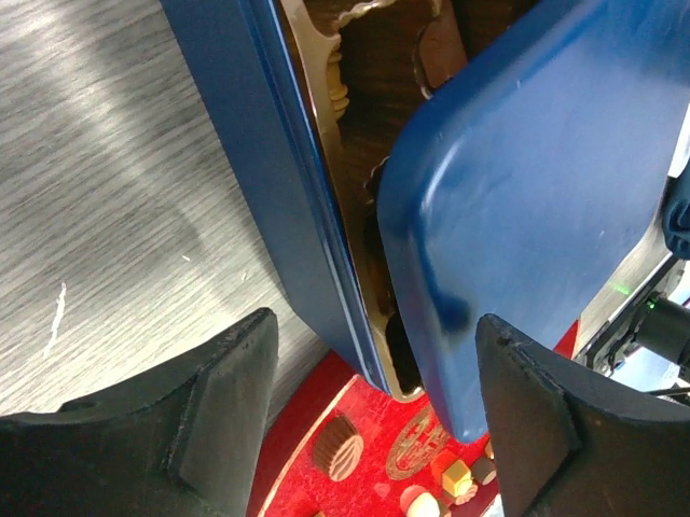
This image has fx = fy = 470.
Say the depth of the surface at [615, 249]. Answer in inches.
9.2 in.

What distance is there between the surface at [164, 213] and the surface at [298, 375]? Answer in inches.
4.1 in.

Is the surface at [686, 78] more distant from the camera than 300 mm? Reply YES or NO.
NO.

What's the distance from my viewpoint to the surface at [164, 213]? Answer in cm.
15.4 cm.

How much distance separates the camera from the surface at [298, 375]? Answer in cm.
22.4 cm.

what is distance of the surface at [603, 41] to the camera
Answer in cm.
13.1 cm.

